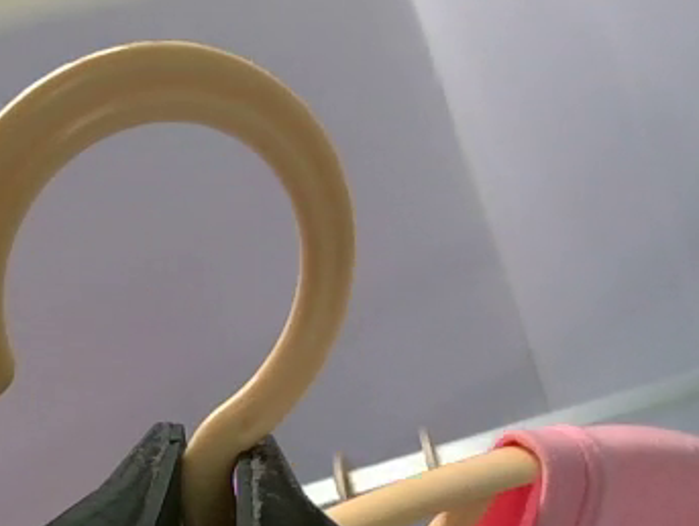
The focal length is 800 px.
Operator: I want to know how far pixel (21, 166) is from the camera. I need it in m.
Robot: Its depth is about 0.097 metres.
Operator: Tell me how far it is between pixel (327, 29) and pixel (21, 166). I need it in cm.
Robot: It's about 94.9 centimetres.
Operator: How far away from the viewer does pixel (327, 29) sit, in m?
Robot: Estimated at 1.007 metres.
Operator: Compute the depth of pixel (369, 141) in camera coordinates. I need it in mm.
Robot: Close to 1022 millimetres.
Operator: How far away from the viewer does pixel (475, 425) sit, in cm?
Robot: About 107.0 centimetres from the camera.
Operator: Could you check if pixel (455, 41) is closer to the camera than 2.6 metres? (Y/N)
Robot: Y.
